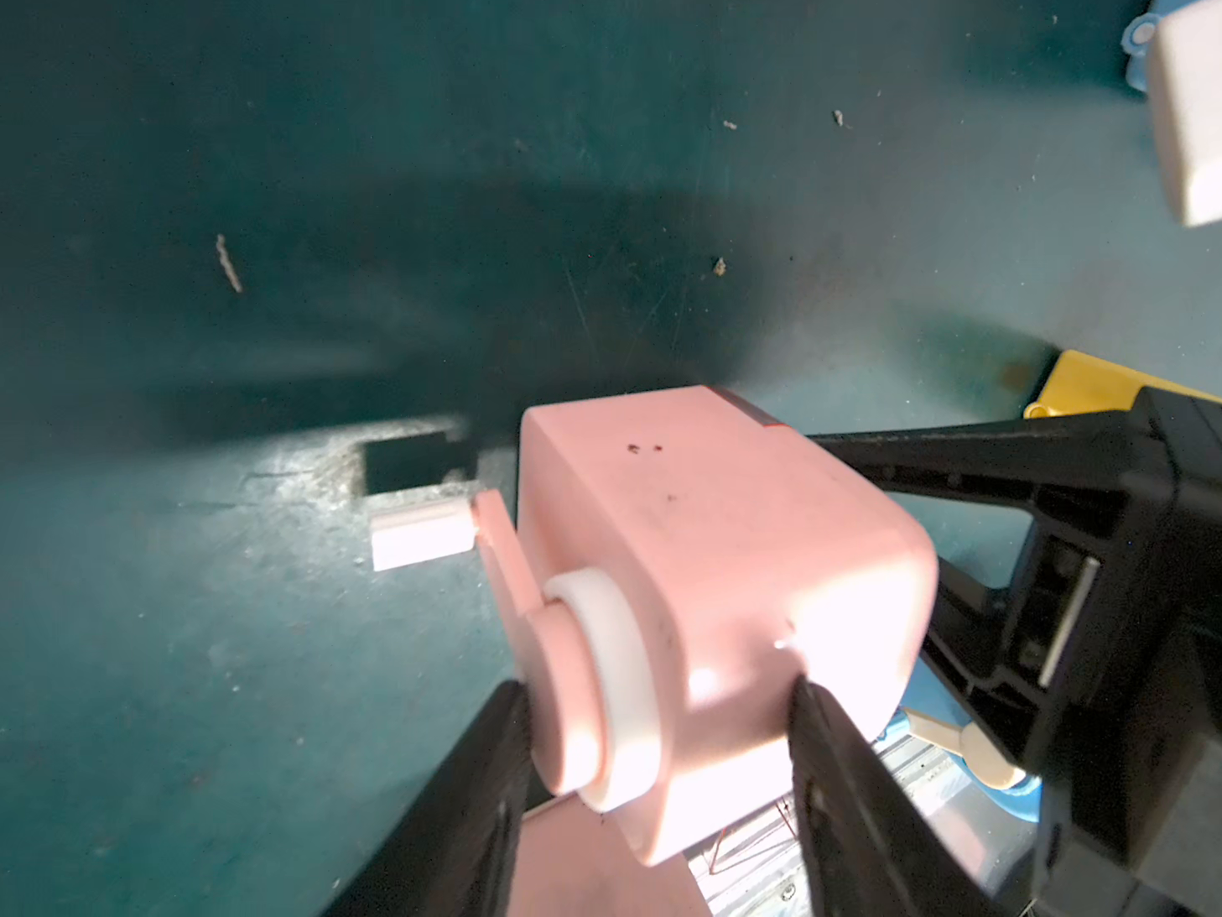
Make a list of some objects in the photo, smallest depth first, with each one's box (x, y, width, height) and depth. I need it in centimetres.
- pink plastic object: [475, 388, 461, 476], 8.7 cm
- white rectangular block: [370, 498, 106, 73], 11.1 cm

